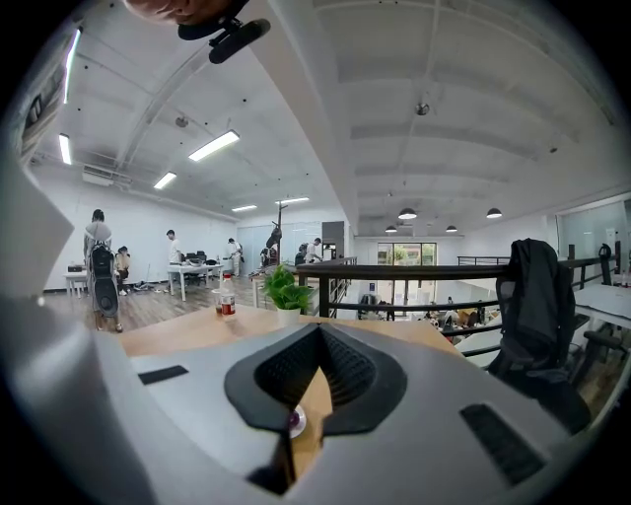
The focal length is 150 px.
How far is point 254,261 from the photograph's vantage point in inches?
236.42

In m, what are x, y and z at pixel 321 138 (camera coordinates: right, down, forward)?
(0.028, -1.014, 1.165)

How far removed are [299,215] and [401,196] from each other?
3947 mm

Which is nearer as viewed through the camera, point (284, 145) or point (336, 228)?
point (284, 145)

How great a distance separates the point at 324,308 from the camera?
81.8cm

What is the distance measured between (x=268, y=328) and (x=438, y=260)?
25.465 ft

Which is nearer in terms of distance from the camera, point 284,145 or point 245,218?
point 284,145

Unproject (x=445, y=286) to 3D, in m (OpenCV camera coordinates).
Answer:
(5.946, 1.696, 5.687)

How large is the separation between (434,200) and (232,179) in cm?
747.8

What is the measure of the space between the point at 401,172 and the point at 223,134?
435.4cm

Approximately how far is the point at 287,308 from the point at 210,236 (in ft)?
21.096

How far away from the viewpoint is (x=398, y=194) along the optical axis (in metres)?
4.803

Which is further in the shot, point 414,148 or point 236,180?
point 236,180

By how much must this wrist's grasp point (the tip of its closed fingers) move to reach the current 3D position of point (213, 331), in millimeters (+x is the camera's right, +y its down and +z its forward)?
(-409, 268, 367)

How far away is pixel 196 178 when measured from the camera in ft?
12.715

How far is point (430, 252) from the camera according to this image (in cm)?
588.0

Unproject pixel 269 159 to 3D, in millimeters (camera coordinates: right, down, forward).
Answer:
(-1305, -2427, 3499)

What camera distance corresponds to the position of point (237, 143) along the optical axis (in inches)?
107.54

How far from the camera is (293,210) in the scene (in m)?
5.836

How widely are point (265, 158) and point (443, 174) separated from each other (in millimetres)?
5065

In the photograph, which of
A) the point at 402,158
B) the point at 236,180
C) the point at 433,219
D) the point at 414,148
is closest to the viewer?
the point at 414,148

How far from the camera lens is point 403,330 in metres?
0.545

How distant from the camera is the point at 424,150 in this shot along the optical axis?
8.815 feet

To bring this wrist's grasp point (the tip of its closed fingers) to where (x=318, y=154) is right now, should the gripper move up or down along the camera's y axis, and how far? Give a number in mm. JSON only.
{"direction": "up", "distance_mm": 1059}

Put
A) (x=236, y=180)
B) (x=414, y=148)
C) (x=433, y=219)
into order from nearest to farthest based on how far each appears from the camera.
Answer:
1. (x=414, y=148)
2. (x=236, y=180)
3. (x=433, y=219)

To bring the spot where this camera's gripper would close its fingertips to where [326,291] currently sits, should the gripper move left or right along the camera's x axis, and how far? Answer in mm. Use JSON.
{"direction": "right", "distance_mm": 53}

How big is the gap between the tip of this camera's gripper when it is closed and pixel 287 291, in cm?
46.6
